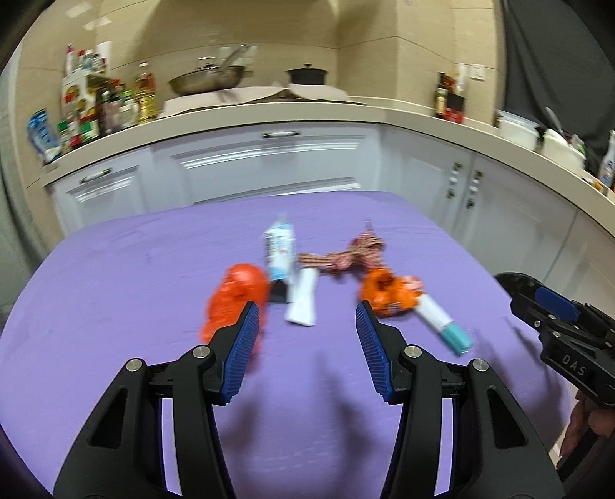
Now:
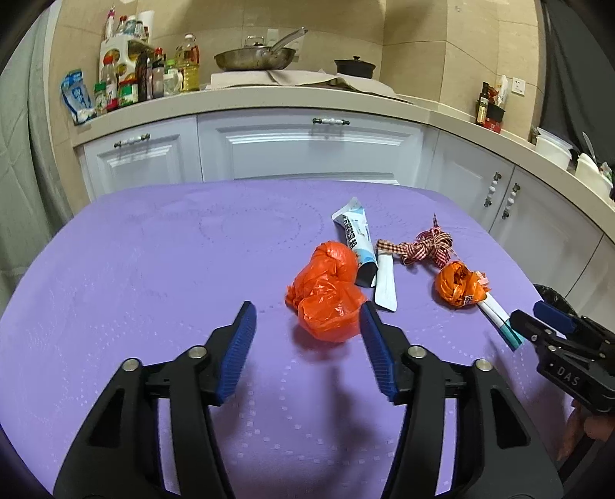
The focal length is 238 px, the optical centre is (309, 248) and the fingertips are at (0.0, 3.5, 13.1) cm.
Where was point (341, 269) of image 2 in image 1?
[248, 289]
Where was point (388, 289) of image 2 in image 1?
[304, 303]
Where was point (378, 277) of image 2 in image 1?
[296, 292]
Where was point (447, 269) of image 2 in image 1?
[369, 277]
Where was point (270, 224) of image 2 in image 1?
[206, 248]
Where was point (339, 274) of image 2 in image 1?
[246, 294]
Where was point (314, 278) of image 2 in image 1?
[220, 300]
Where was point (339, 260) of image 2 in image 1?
[245, 281]
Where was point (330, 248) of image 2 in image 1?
[236, 270]
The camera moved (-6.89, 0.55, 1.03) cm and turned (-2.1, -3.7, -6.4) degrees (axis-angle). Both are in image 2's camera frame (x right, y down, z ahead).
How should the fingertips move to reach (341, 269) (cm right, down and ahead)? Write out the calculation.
Match in image 1: (248, 289)
Lens distortion: small
Corrected for the turn = (248, 289) rotated by (2.1, 3.7, 6.4) degrees = (261, 273)
Parallax in x = 261 - 341 = -80 px
Pixels from centre = 261 - 309 = -48 px
Depth = (focal length × move right - pixels from centre × move ahead) / parallax = (238 × (-6.89) - (-48) × 1.03) / (-80) = (-1639.82 - (-49.44)) / (-80) = -1590.38 / (-80) = 19.9 cm
Right of the camera = (x - centre x) × depth / focal length = (341 - 309) × 19.9 / 238 = 2.7 cm
Down from the camera = (y - centre y) × depth / focal length = (269 - 248) × 19.9 / 238 = 1.8 cm
From the fingertips = (right, down, depth) - fingertips = (2.7, 1.8, 19.9) - (0.0, 3.5, 13.1) = (2.7, -1.7, 6.8) cm
If I closed now, would that point be between the fingertips? no
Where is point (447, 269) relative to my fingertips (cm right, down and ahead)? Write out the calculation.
Match in image 1: (369, 277)
Lens distortion: too large to triangulate
Depth by eye ≈ 20.3 cm
Right of the camera ≈ 13.4 cm
Down from the camera ≈ 2.0 cm
From the fingertips = (right, down, depth) - fingertips = (13.4, 2.0, 20.3) - (0.0, 3.5, 13.1) = (13.4, -1.5, 7.2) cm
If I closed now, would that point be between the fingertips? no
